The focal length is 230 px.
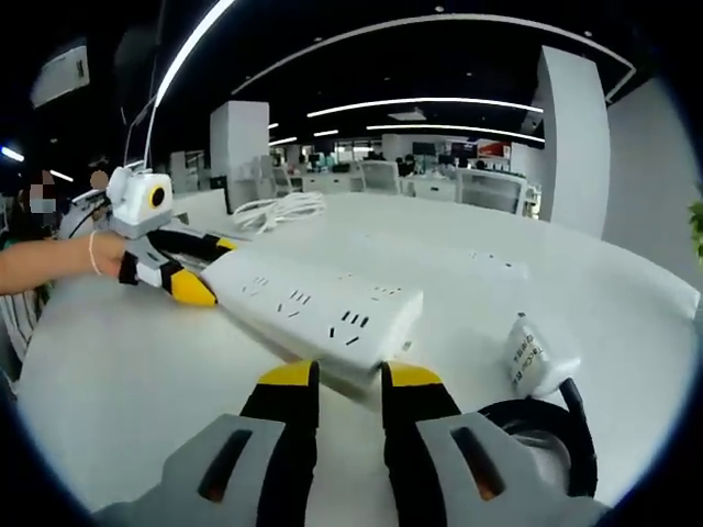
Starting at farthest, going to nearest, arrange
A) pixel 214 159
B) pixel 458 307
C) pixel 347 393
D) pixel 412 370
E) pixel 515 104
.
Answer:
pixel 214 159
pixel 515 104
pixel 458 307
pixel 347 393
pixel 412 370

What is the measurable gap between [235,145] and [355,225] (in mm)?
4425

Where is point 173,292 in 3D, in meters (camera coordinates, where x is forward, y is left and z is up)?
(0.173, 0.169, -0.029)

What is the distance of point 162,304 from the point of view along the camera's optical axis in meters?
0.188

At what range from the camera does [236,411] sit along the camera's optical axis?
9.9cm

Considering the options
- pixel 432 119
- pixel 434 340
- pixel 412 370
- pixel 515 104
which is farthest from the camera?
pixel 432 119

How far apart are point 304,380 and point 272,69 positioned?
415.7cm

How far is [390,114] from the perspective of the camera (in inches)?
184.93

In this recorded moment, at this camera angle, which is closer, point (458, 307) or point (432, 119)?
point (458, 307)

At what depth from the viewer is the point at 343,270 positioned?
0.266m

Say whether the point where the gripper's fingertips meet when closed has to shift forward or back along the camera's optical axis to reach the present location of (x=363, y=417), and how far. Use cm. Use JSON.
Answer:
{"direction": "back", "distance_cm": 2.6}

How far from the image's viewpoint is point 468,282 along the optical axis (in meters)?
0.234

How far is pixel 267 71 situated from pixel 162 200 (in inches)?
157.54

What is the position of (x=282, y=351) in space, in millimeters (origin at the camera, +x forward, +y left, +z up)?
(148, 47, -62)

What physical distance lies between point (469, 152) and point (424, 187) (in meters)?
2.879

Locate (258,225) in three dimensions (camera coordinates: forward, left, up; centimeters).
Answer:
(44.1, 18.6, 7.3)

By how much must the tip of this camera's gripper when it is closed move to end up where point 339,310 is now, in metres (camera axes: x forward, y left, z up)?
(0.011, 0.018, 0.026)

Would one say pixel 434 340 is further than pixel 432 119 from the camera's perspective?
No

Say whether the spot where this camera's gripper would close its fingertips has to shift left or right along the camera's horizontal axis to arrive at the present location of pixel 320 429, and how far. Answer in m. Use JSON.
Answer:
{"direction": "left", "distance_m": 0.027}

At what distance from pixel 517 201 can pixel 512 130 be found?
4696 millimetres

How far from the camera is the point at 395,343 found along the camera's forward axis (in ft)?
0.409

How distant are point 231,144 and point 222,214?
2.691 m

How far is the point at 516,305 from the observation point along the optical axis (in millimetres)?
186

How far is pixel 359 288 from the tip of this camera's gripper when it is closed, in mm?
46

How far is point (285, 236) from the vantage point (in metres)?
0.394

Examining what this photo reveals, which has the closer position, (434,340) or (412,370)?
(412,370)

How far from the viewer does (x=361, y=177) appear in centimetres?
234.2
